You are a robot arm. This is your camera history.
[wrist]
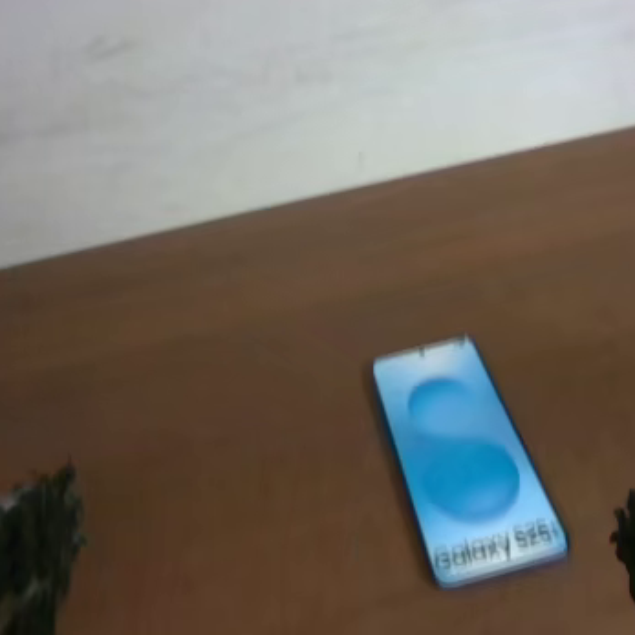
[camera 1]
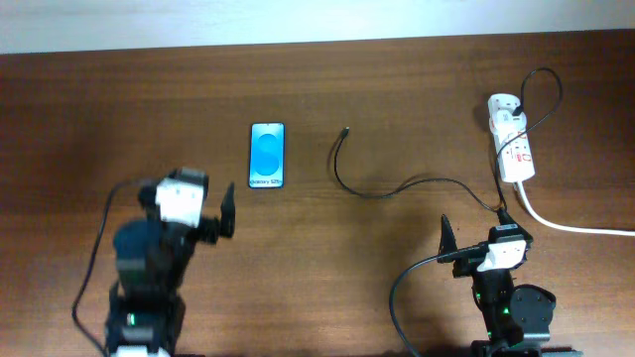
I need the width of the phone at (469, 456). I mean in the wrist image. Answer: 0.073 m
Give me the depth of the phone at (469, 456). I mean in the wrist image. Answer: 0.354 m
